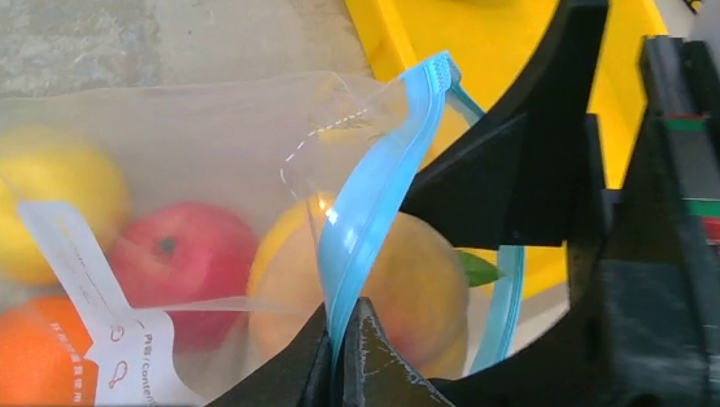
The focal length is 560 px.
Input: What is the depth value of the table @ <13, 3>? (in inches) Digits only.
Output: 13.1
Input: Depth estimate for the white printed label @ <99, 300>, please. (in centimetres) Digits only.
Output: 23.0
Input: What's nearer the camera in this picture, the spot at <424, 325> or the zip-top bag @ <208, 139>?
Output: spot at <424, 325>
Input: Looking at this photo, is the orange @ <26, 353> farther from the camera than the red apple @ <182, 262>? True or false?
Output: false
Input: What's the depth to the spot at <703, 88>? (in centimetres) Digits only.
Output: 11.4
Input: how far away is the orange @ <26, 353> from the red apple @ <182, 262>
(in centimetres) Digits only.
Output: 7.4
